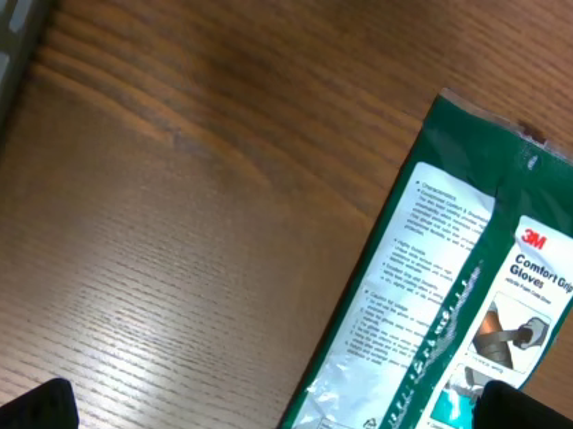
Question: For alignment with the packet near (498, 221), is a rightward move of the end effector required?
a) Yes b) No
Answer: a

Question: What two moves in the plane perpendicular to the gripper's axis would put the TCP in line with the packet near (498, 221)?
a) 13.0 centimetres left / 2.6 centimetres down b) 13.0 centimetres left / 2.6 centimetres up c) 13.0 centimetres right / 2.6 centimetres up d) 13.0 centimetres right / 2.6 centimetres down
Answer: d

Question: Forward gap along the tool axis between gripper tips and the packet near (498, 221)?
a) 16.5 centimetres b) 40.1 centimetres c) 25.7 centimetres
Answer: a

